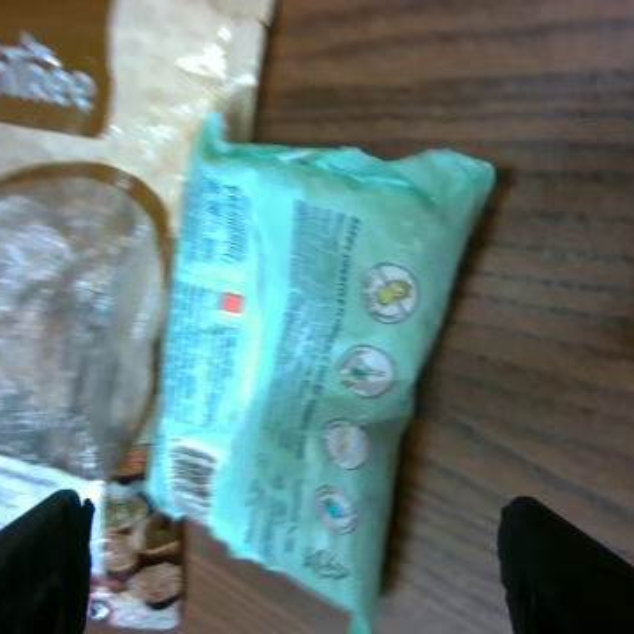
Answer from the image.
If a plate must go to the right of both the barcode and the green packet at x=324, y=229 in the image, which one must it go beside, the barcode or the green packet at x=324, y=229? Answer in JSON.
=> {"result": "the green packet"}
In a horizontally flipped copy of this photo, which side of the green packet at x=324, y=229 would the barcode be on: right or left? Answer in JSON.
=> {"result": "right"}
